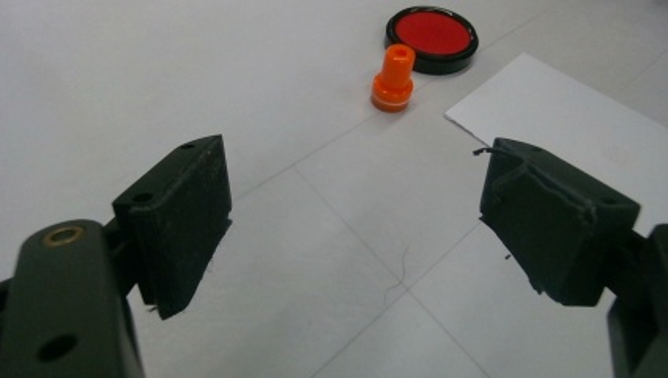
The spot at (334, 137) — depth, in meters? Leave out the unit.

0.208

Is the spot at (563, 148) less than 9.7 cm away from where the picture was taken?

No

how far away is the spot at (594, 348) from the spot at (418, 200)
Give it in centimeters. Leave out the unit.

10.1

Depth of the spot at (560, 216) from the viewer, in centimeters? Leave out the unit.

7.6

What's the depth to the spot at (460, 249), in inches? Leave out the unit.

6.7

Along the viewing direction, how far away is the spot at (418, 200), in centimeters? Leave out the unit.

18.6

